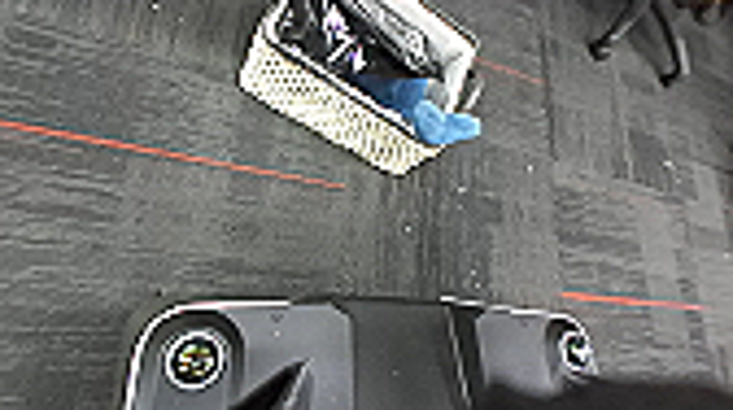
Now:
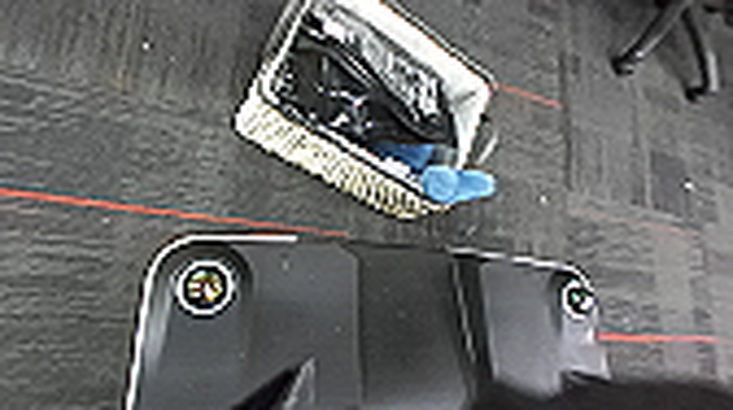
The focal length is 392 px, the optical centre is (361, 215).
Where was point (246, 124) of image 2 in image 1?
[250, 75]
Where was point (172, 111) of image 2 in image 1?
[180, 65]
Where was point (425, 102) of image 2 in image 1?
[415, 47]
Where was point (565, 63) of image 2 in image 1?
[545, 45]
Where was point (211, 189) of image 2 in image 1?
[217, 137]
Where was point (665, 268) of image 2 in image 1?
[649, 237]
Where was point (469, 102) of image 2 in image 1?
[456, 62]
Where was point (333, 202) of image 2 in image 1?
[331, 156]
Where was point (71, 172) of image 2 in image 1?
[88, 113]
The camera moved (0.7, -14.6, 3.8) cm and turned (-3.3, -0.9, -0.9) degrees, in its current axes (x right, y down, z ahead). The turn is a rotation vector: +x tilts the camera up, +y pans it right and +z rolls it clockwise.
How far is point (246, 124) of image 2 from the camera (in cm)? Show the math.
In image 1: (250, 75)
Lens distortion: small
Corrected for the turn = (250, 75) rotated by (3.3, 0.9, 0.9) degrees = (257, 48)
Parallax in y = 48 − 124 = -76 px
Pixels from centre = 48 − 215 = -167 px
Depth = (focal length × move down − pixels from centre × move ahead) / parallax = (392 × (-14.6) − (-167) × 3.8) / (-76) = (-5723.2 − (-634.6)) / (-76) = -5088.6 / (-76) = 67.0 cm
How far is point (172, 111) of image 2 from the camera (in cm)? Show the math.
In image 1: (180, 65)
Lens distortion: small
Corrected for the turn = (180, 65) rotated by (3.3, 0.9, 0.9) degrees = (186, 37)
Parallax in y = 37 − 111 = -74 px
Pixels from centre = 37 − 215 = -178 px
Depth = (focal length × move down − pixels from centre × move ahead) / parallax = (392 × (-14.6) − (-178) × 3.8) / (-74) = (-5723.2 − (-676.4)) / (-74) = -5046.8 / (-74) = 68.2 cm
